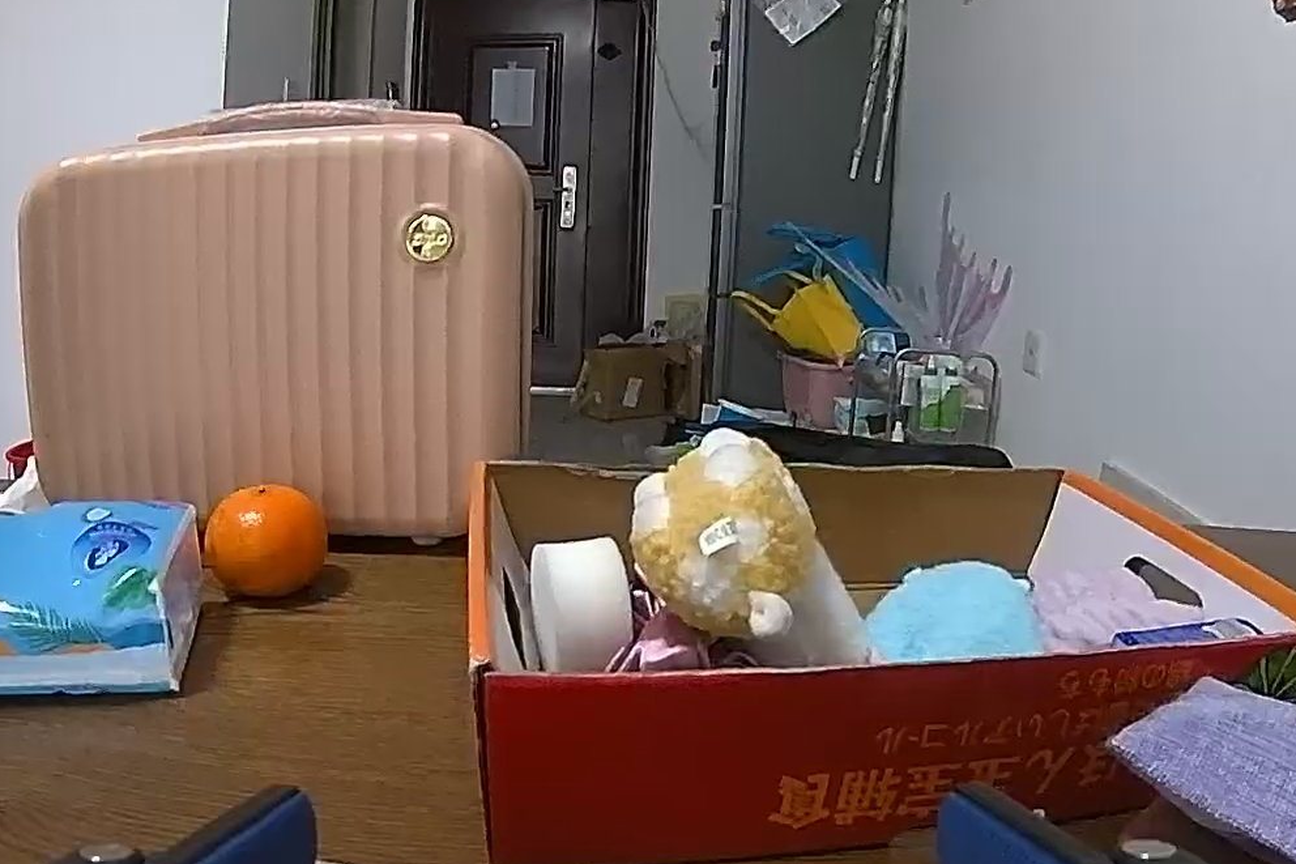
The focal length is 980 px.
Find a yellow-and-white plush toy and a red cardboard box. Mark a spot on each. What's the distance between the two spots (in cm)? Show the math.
Yellow-and-white plush toy: at (719, 532), depth: about 29.3 cm
Red cardboard box: at (661, 767), depth: about 27.8 cm
Difference in the image plane: about 7.0 cm
Depth difference = 29.3 - 27.8 = 1.5 cm
Straight-line distance = sqrt(difference in the image plane^2 + depth difference^2) = sqrt(7.0^2 + 1.5^2) = 7.2 cm
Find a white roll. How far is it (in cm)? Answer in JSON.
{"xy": [574, 579], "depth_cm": 37.4}
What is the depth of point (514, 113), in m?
4.433
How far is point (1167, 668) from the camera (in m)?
0.294
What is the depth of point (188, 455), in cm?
51.6
